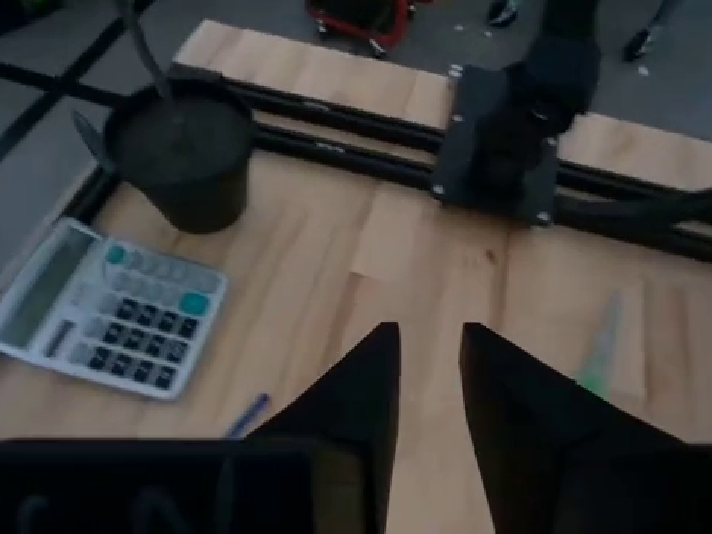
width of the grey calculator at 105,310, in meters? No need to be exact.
Somewhere near 0.15 m.

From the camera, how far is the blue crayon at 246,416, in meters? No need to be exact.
It's roughly 0.38 m from the lens.

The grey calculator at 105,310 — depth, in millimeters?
Maybe 392 mm.

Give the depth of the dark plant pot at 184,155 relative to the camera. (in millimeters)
It's roughly 398 mm from the lens.

